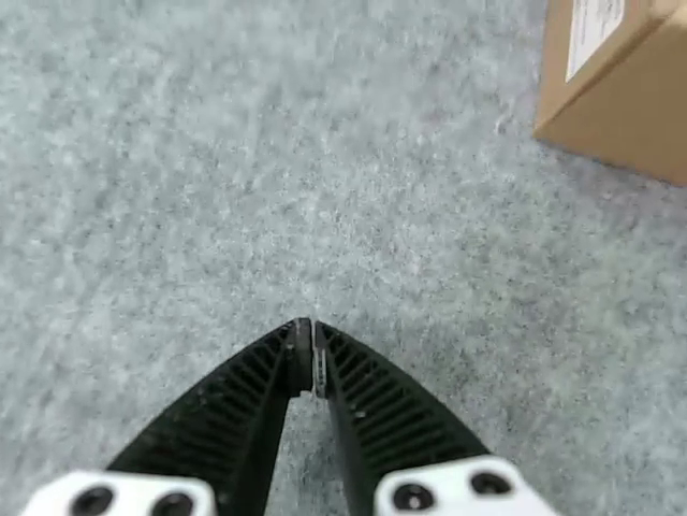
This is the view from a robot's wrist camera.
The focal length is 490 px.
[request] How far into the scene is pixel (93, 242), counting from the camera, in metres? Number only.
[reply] 0.156
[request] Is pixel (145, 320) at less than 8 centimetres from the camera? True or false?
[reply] False
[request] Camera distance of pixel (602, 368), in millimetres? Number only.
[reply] 160
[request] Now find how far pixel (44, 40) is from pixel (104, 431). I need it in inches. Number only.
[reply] 5.4
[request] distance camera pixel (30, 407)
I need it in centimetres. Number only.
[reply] 14.0
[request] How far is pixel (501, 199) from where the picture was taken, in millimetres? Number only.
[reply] 173
